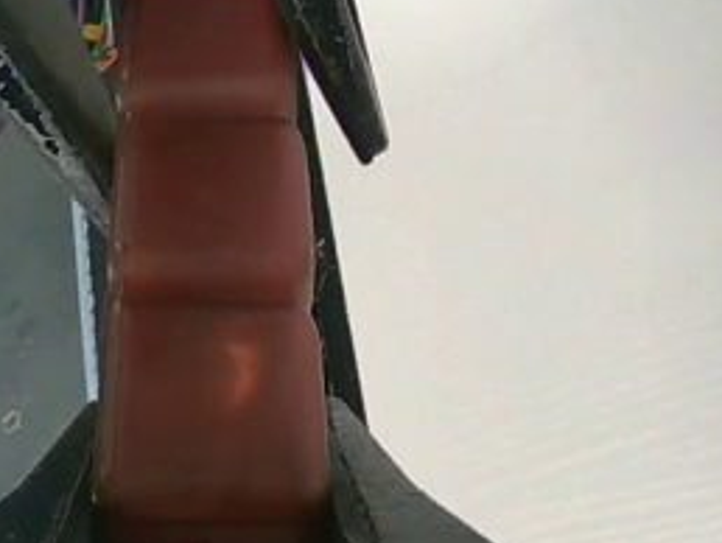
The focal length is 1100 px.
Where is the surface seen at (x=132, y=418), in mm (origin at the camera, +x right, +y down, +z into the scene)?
(-23, 15, 109)

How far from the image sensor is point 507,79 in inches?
17.70

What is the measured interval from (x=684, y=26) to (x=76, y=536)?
36.6 centimetres

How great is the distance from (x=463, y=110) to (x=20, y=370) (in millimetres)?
283

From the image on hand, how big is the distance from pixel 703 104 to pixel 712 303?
2.83 inches

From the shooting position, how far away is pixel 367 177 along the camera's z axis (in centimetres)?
47.9

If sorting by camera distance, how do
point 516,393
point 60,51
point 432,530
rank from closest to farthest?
point 432,530 → point 60,51 → point 516,393

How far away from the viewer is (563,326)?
16.13 inches

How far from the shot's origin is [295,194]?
13.3cm

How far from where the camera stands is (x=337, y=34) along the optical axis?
0.152m

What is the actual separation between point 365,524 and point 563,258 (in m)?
0.328

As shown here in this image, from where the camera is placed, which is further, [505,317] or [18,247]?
[18,247]

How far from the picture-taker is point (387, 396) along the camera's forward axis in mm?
446

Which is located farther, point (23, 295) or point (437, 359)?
point (23, 295)

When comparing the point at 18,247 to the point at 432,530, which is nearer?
the point at 432,530

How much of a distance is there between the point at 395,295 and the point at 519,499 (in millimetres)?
100

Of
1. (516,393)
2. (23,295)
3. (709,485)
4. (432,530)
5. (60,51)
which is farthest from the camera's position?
(23,295)

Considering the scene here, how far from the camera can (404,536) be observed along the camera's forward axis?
0.096 metres

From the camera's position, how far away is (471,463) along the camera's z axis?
41.8cm

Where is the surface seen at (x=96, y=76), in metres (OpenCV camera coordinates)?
(-0.042, -0.031, 0.169)

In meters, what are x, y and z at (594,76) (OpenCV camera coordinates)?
(0.087, -0.073, 0.428)

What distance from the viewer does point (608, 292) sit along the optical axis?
0.404 m
